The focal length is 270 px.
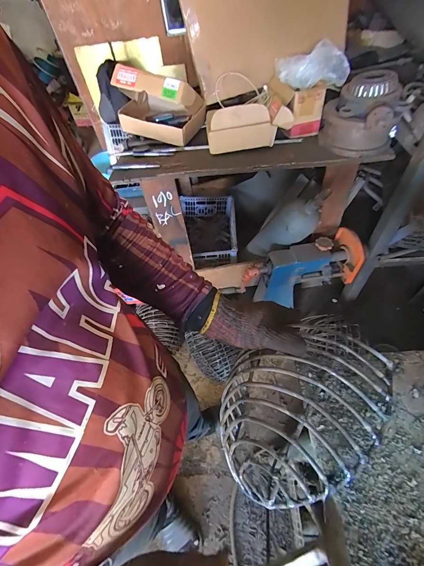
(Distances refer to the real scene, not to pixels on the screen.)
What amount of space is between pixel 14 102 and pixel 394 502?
0.451 metres

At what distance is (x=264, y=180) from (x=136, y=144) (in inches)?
31.72

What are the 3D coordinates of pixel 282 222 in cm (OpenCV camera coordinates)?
(27.4, -23.3, 104.9)

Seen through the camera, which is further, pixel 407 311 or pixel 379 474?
pixel 407 311

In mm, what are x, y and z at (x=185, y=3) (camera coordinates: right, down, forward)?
(-79, -822, 794)

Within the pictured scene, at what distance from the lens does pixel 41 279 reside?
174mm

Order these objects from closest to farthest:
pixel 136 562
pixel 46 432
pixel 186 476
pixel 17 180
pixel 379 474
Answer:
pixel 17 180 < pixel 46 432 < pixel 136 562 < pixel 379 474 < pixel 186 476

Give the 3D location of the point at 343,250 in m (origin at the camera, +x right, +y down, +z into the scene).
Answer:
(0.543, -0.133, 1.117)

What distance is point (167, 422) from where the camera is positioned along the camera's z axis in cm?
26.2

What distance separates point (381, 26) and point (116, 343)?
1.721 metres

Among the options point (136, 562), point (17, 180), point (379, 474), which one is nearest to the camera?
point (17, 180)

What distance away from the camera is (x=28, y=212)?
0.550 feet

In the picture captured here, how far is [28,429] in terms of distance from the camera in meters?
0.179

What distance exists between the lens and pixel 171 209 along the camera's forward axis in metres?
1.016

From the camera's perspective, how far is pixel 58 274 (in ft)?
0.613

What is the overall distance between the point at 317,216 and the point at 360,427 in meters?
0.895

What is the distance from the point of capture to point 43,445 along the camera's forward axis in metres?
0.183

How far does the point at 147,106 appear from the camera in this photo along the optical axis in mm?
1072

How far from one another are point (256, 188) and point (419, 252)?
2.983 feet

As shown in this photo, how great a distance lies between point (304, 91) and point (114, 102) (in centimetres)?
97.9

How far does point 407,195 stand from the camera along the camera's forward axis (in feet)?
2.991

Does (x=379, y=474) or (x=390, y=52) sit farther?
(x=390, y=52)
